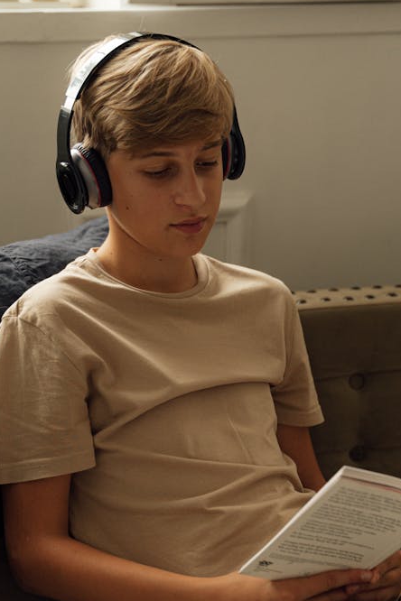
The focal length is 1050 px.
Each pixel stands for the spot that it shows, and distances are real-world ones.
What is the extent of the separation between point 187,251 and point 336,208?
28.6 inches

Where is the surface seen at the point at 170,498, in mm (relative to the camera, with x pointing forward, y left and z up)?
(1187, 34, -226)

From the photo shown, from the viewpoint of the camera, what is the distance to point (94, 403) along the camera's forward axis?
3.91 ft

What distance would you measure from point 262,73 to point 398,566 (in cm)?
93

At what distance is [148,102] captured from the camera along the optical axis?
1.16 meters

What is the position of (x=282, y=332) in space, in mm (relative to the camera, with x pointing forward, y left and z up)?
(1350, -104, -41)

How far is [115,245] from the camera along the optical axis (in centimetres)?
126

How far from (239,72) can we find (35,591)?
3.20ft

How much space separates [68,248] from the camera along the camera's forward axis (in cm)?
143

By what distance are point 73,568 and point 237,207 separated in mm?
857

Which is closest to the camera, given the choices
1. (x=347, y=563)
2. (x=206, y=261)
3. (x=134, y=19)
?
(x=347, y=563)

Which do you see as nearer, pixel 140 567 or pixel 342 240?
pixel 140 567

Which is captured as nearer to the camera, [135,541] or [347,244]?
[135,541]

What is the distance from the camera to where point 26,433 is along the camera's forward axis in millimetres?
1135

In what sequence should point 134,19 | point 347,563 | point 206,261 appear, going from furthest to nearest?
point 134,19 → point 206,261 → point 347,563

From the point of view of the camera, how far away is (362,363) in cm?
159

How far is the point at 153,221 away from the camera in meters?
1.20

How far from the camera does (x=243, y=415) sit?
50.2 inches

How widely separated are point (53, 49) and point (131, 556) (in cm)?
87

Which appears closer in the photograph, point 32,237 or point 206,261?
point 206,261

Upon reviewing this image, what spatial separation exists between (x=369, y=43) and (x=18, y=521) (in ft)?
3.58

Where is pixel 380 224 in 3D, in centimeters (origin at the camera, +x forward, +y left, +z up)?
(192, -32, 14)

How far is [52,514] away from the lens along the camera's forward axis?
45.2 inches
